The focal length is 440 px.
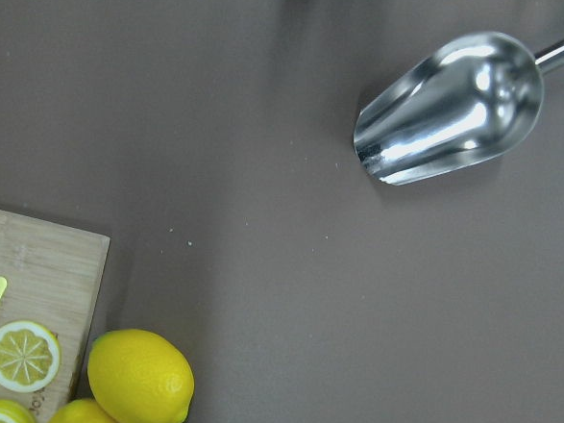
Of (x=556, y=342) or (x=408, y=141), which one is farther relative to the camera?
(x=556, y=342)

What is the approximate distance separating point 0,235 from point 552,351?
488mm

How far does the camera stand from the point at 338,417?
0.392 meters

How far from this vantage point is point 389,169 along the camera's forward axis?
0.375 m

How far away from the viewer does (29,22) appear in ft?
1.241

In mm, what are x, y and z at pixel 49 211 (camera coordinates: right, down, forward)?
(-198, 0, 382)

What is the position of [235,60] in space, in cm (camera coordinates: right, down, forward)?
(-3.9, -13.0, 38.3)

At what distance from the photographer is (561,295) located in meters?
0.394

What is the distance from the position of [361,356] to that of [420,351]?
0.173 ft

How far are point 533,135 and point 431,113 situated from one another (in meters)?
0.104

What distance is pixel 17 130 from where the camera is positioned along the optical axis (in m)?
0.380

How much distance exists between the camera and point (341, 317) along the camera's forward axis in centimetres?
39.0

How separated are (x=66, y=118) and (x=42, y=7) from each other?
0.313 feet

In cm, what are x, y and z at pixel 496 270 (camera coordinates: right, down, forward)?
(19.1, 5.3, 39.2)

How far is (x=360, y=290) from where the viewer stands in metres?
0.390

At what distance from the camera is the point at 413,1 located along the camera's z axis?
38.5 centimetres

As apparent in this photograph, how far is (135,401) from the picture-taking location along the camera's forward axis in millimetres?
325

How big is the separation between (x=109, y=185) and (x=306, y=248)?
0.178 m

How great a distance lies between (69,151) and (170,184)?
0.089m
